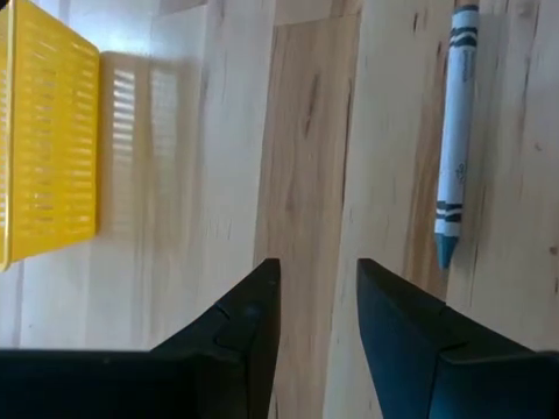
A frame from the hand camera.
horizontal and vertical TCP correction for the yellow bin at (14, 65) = 0.15 meters to the left, 0.06 meters up.
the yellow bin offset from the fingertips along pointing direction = 0.11 meters.
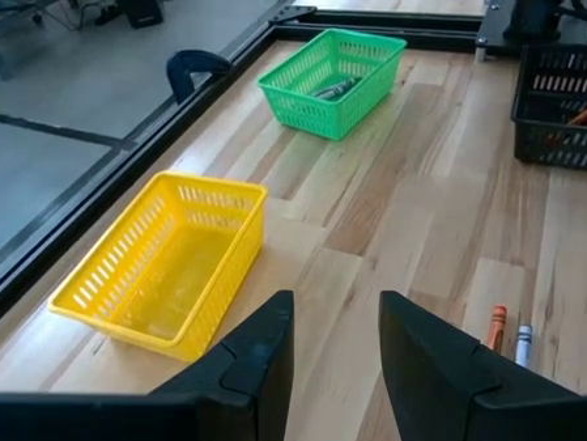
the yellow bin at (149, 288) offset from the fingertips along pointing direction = 0.23 meters.
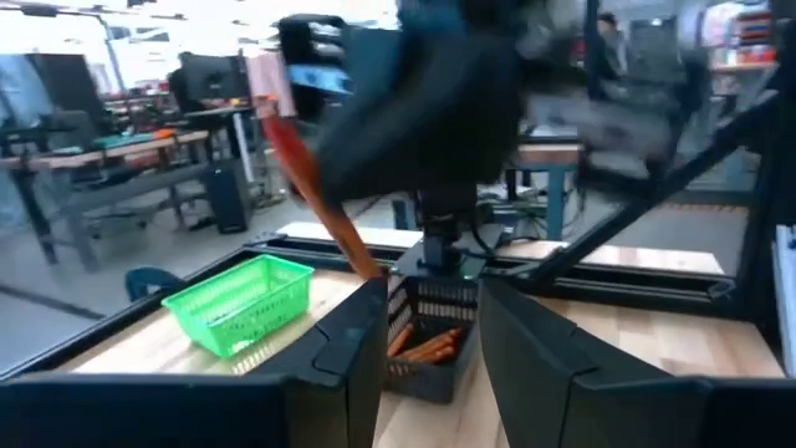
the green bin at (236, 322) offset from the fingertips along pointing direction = 0.29 meters.
